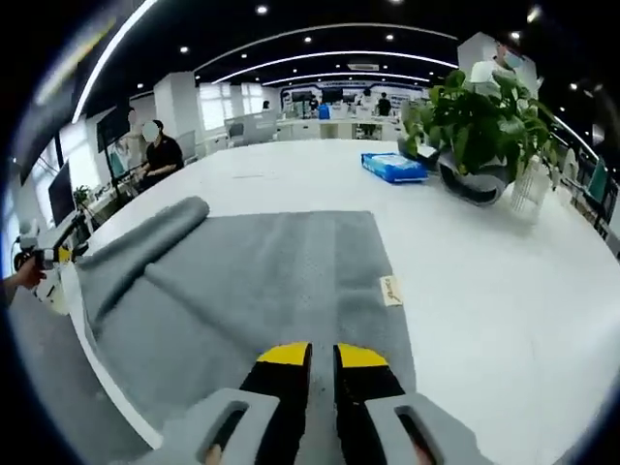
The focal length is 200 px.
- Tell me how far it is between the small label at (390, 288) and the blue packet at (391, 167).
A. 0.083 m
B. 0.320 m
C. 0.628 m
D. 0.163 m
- B. 0.320 m
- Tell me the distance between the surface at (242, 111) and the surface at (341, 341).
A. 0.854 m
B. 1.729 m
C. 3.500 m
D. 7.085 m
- D. 7.085 m
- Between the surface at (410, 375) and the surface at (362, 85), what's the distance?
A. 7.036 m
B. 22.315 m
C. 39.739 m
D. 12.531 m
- A. 7.036 m
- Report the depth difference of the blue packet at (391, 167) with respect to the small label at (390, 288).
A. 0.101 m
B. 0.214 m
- B. 0.214 m
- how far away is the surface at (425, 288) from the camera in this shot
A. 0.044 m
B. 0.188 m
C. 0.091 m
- B. 0.188 m
